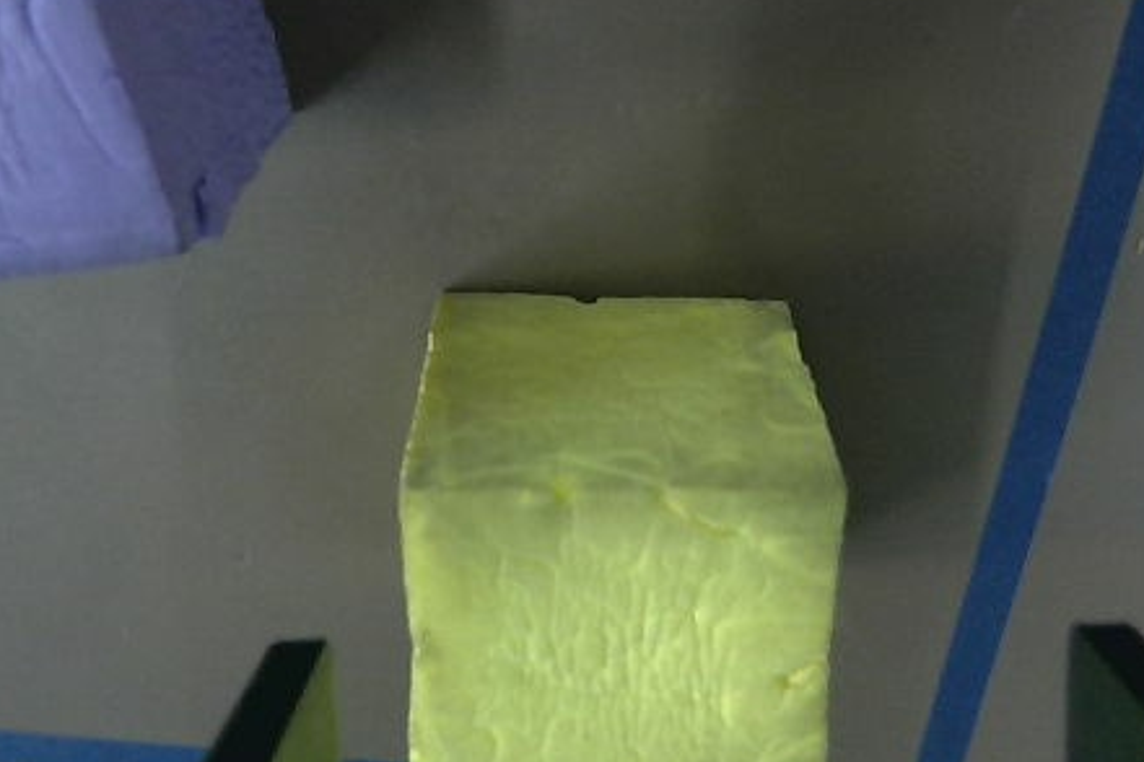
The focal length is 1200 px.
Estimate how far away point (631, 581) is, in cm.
16.3
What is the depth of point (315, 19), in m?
0.20
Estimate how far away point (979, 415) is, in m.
0.22
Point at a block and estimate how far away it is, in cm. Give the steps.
Position in the image: (623, 483)
Opposite edges: (402, 555), (835, 562)
Apparent size = sqrt((835 - 402)**2 + (562 - 555)**2) = 433 px
Real size ~ 5.9 cm
Depth = focal length * real size / apparent size = 1200 * 5.9 / 433 = 16.4 cm
